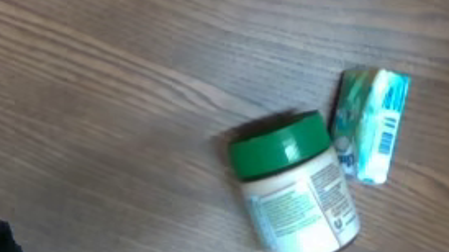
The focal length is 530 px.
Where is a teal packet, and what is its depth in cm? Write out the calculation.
Position in the image: (372, 89)
Endpoints: (353, 176), (378, 69)
Size in pixels = sqrt((378 - 353)^2 + (176 - 69)^2) = 110 px
Physical size: about 7.2 cm
Distance = focal length * physical size / size in pixels = 530 * 7.2 / 110 = 34.7 cm
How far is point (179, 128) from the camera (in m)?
0.378
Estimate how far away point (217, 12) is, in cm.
38.9
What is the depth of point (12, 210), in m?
0.354
